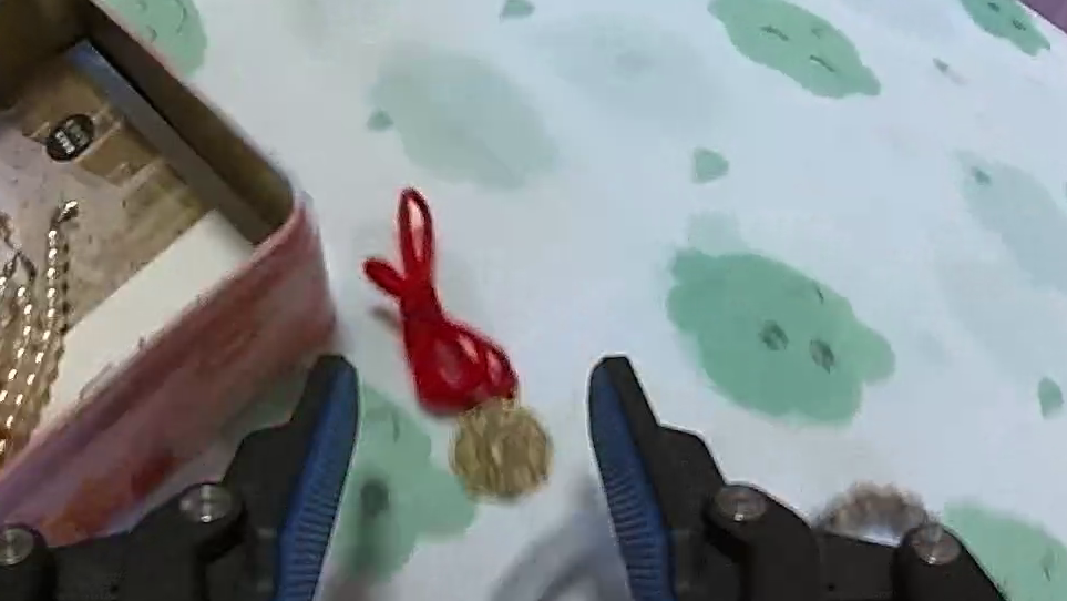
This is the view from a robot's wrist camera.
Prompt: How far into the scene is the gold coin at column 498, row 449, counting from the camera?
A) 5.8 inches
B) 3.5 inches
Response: A

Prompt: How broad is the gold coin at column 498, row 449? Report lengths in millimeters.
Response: 23 millimeters

